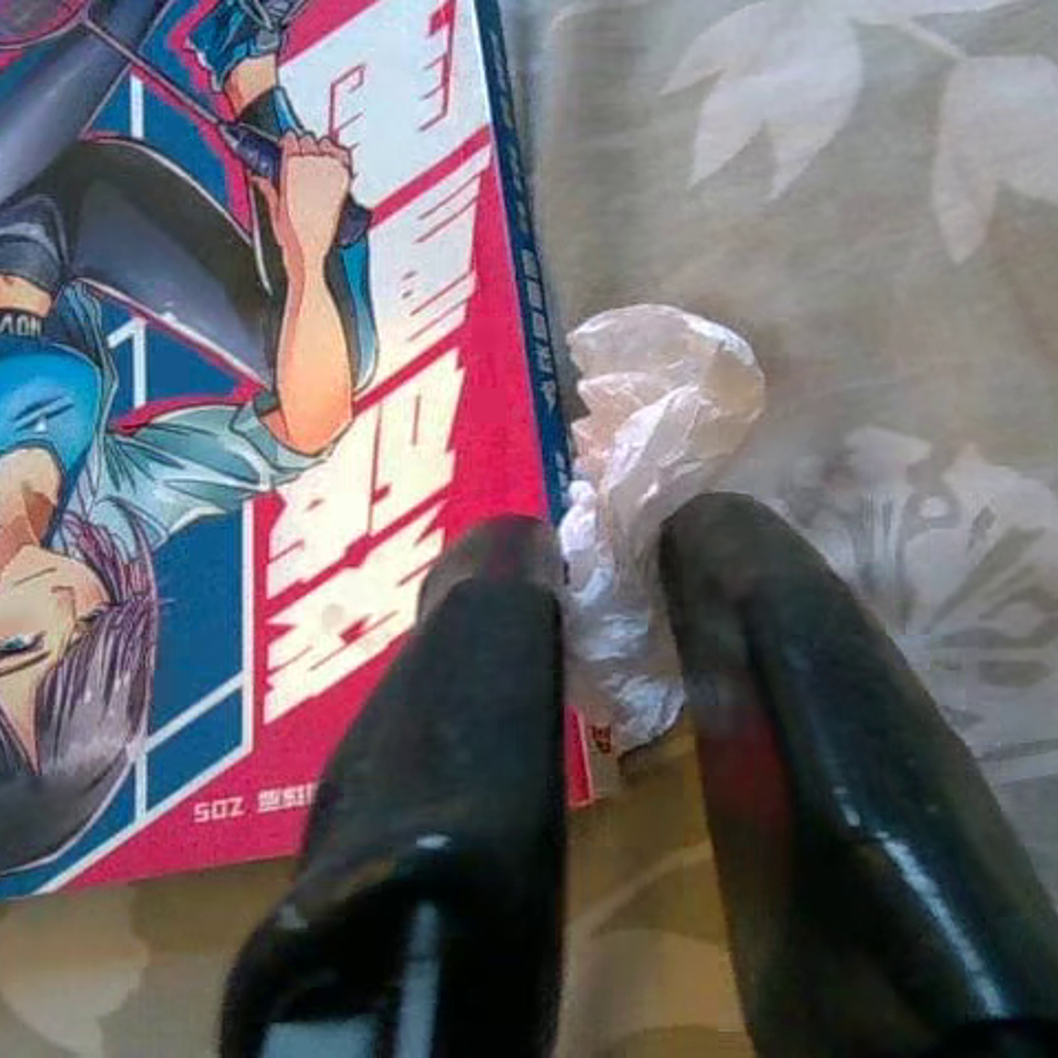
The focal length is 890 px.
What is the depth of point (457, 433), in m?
0.137
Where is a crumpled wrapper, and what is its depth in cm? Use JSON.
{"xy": [646, 472], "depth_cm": 12.4}
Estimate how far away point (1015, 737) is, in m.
0.113
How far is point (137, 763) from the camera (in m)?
0.135
